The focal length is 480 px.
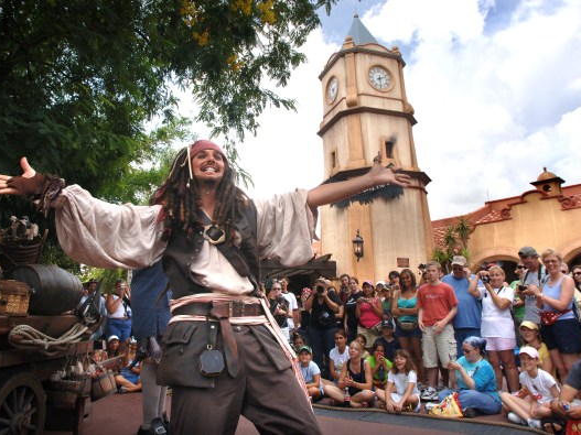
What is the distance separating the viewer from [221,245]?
7.22 ft

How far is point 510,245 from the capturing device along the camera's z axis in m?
17.6

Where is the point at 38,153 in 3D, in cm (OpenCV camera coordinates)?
(-272, -69, 516)

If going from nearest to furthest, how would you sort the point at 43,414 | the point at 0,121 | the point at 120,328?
the point at 43,414
the point at 0,121
the point at 120,328

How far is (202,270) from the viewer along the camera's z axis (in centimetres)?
213

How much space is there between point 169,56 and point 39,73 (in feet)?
5.28

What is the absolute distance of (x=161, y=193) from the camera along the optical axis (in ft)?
7.88

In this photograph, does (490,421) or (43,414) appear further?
(490,421)

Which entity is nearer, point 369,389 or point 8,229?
point 8,229

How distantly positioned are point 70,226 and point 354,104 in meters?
18.5

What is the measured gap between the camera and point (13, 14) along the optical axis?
5.47 metres

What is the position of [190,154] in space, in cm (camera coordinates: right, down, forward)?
(-51, -32, 242)

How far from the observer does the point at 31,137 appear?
5.11 m

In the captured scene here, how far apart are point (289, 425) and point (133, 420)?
393 centimetres

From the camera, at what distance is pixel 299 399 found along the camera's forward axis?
6.31ft

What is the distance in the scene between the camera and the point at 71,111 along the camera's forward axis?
19.6ft

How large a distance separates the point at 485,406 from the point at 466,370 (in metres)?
0.47

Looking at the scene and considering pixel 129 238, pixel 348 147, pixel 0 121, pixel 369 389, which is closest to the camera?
pixel 129 238

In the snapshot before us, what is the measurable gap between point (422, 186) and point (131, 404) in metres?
15.9

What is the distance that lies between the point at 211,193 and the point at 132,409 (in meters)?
4.42

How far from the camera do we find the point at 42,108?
572cm

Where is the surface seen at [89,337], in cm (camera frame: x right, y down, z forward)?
(-210, 126, 501)

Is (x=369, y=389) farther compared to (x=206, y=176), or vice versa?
(x=369, y=389)
